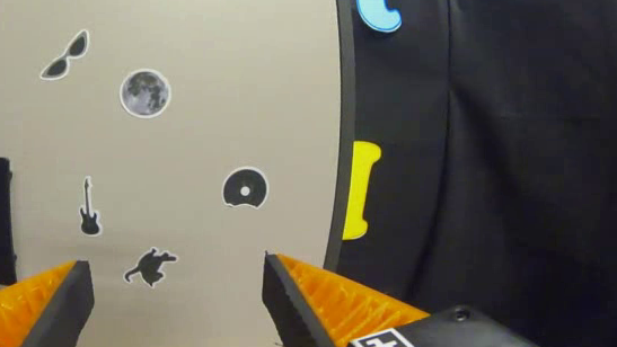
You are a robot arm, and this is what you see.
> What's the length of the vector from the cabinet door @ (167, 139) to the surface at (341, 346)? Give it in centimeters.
Roughly 27.8 centimeters.
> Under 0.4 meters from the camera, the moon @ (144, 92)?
yes
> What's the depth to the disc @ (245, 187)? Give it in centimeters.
It's 35.8 centimeters away.
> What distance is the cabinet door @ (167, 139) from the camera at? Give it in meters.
It's about 0.317 meters away.
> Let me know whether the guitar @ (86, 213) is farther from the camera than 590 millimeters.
no
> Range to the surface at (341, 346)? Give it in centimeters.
The depth is 9.6 centimeters.
